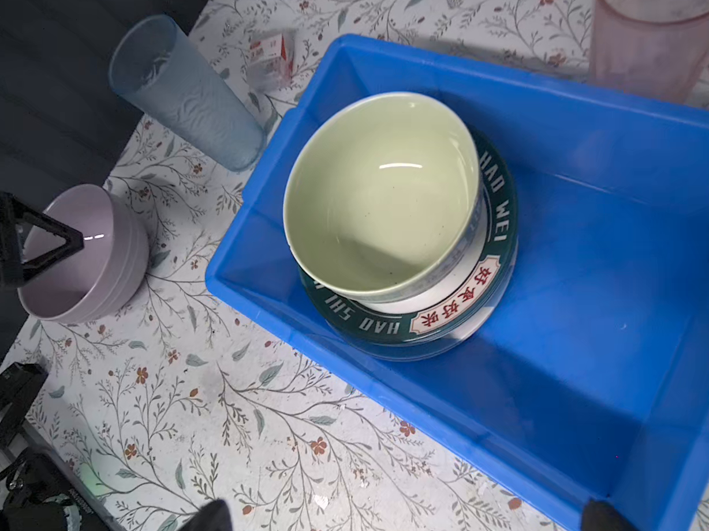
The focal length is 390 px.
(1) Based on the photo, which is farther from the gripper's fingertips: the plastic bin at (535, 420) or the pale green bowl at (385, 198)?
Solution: pale green bowl
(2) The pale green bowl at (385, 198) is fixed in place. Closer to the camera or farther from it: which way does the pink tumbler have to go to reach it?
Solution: farther
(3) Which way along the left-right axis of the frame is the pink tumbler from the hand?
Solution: right
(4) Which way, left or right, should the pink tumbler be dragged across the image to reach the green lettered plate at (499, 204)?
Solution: left
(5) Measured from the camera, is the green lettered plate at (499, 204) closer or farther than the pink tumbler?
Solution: farther
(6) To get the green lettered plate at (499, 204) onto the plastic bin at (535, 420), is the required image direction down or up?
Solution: down
